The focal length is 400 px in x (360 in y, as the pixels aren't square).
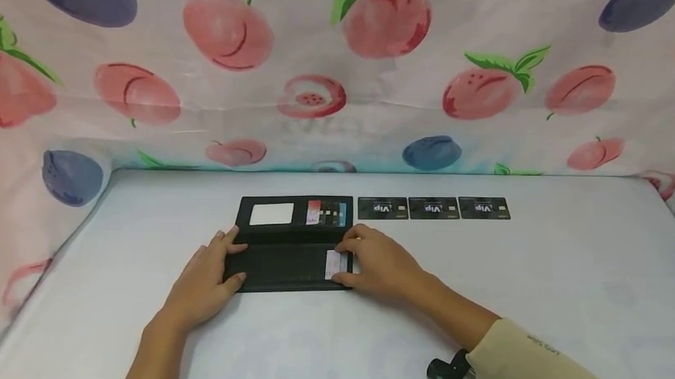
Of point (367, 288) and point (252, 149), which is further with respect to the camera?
point (252, 149)

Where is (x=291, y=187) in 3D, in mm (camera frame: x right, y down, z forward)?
(-79, -3, 717)

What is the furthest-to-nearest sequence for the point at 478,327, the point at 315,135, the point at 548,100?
the point at 315,135 > the point at 548,100 > the point at 478,327

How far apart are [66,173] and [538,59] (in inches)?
26.87

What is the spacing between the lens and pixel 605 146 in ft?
2.063

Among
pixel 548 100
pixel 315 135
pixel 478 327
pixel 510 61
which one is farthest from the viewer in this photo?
pixel 315 135

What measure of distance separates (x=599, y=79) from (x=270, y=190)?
1.804 feet

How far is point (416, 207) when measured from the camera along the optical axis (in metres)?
0.667

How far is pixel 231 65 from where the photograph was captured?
50.5cm

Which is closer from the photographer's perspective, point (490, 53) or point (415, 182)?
point (490, 53)

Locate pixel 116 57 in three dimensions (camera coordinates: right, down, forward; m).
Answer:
(-0.258, -0.172, 0.516)

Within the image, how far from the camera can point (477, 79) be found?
0.507 metres

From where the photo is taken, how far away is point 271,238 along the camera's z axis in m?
0.638

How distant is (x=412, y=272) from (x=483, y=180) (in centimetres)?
31.4

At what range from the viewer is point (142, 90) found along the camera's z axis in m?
0.550

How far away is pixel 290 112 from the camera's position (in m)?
0.593

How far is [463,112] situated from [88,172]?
0.590 metres

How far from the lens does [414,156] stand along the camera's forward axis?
0.678m

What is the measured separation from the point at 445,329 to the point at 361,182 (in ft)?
1.111

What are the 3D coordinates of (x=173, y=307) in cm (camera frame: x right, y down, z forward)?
(-19.3, 15.6, 49.8)

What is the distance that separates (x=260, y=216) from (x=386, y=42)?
35.4 centimetres

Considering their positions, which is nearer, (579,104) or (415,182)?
(579,104)

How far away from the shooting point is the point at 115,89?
0.552 meters
